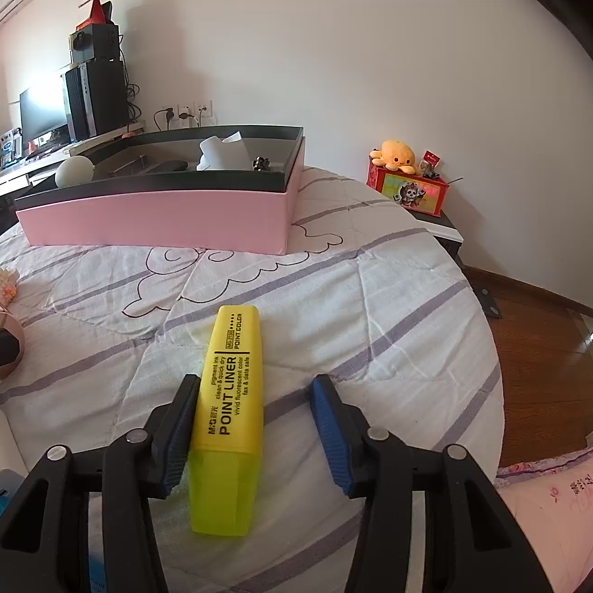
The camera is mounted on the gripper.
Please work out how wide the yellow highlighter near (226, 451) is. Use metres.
0.023 m
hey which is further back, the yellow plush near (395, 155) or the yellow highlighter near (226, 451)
The yellow plush
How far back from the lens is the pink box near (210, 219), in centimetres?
18.3 cm
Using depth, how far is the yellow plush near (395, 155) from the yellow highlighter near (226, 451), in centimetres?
115.8 cm
